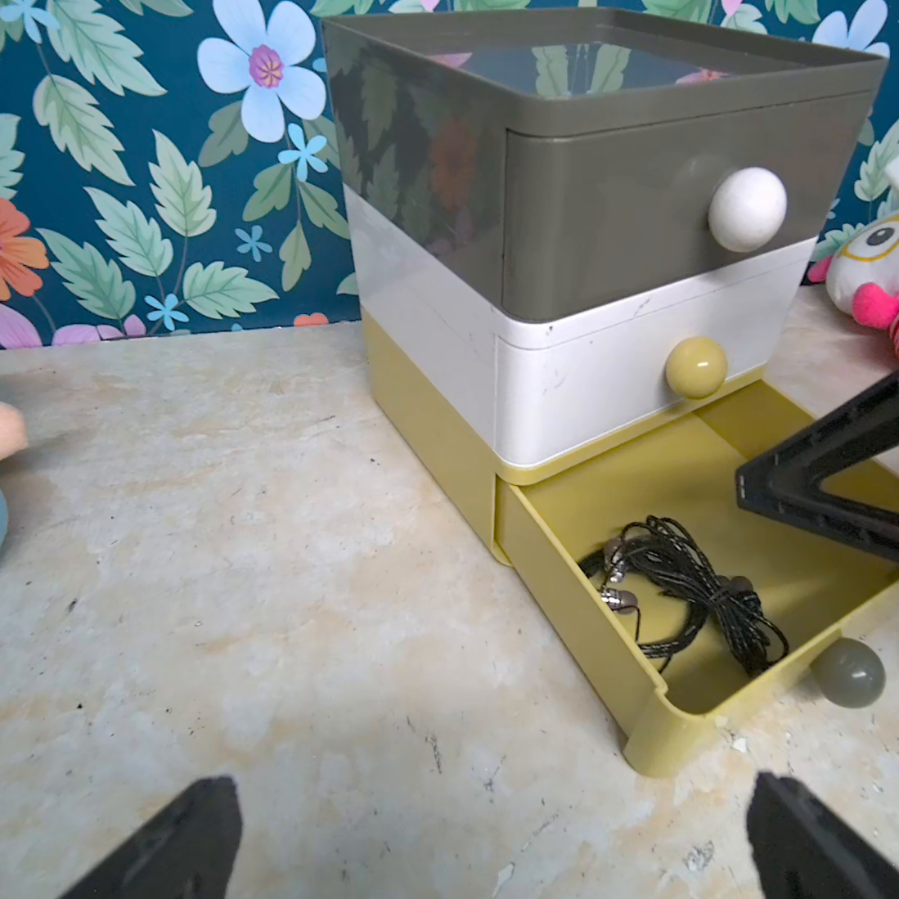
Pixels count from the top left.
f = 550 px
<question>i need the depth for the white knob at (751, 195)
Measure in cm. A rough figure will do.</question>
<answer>21 centimetres</answer>
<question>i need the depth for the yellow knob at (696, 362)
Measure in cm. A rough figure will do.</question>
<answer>26 centimetres</answer>
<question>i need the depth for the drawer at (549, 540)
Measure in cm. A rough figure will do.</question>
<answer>26 centimetres</answer>
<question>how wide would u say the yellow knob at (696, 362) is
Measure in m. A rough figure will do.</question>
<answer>0.03 metres</answer>
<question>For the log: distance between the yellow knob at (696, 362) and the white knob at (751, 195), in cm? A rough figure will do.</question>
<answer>7 centimetres</answer>
